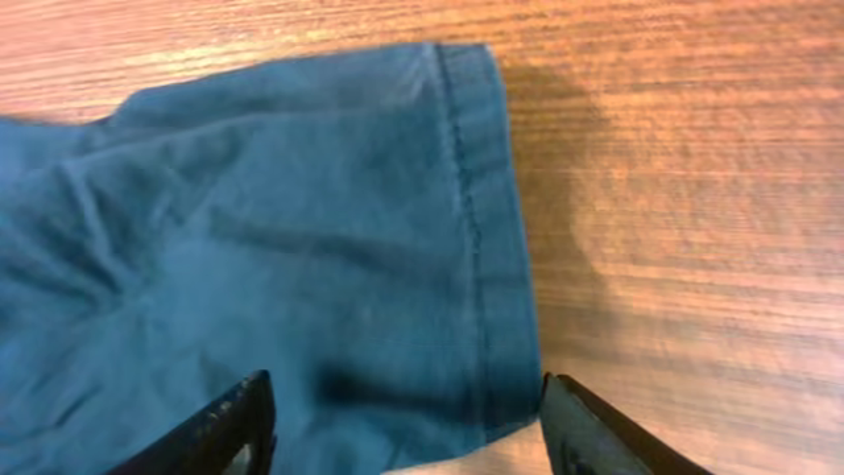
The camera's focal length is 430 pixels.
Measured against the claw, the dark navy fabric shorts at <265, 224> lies left.
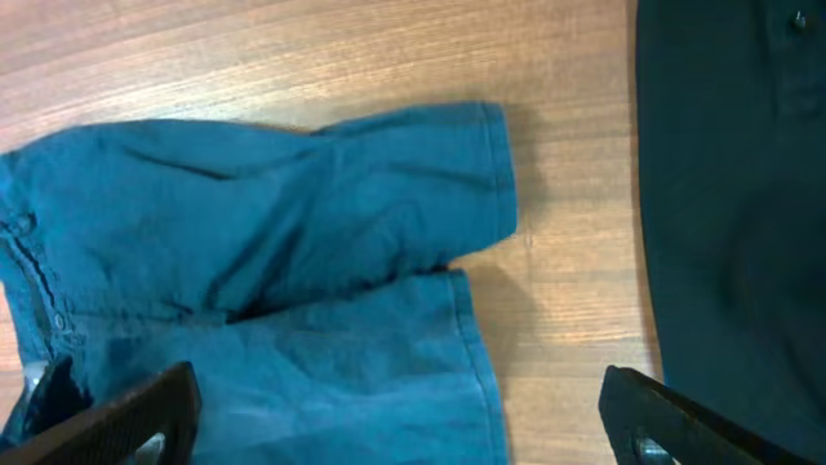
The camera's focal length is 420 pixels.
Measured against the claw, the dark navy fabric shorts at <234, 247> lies left.
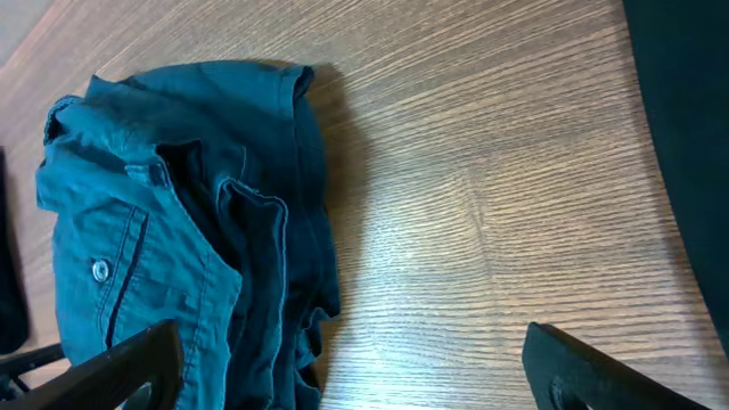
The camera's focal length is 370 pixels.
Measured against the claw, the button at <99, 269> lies left.
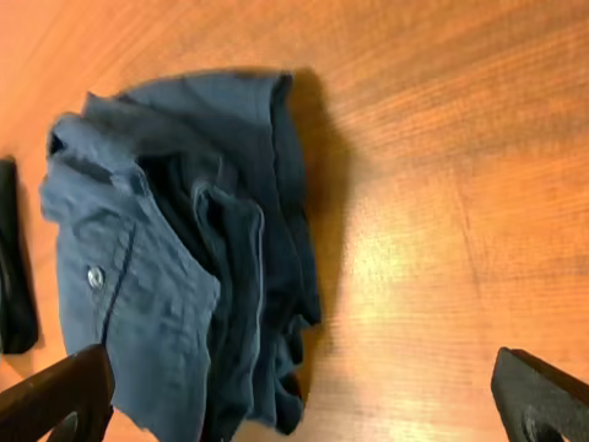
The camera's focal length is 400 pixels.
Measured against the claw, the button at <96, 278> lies left.
